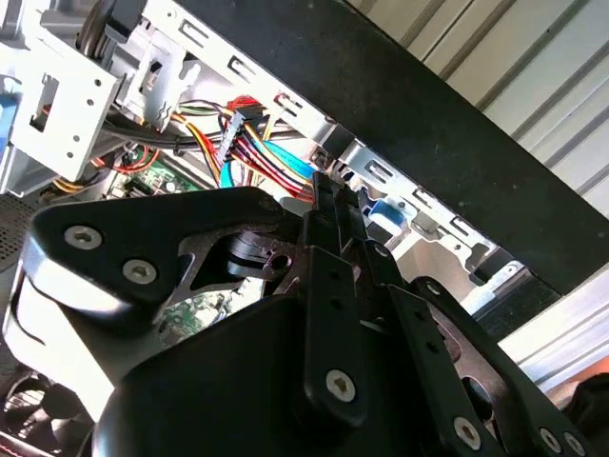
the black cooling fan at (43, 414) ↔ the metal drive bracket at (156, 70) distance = 0.321 meters.
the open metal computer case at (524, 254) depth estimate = 0.163 meters.
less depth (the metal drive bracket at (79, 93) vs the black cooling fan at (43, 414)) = The metal drive bracket.
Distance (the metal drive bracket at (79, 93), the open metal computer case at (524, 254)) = 0.207 meters.
